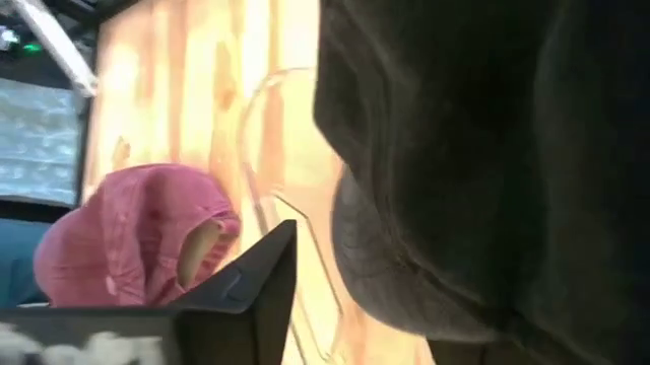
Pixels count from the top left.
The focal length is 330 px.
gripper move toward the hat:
0.16 m to the left; 0.09 m down; 0.14 m forward.
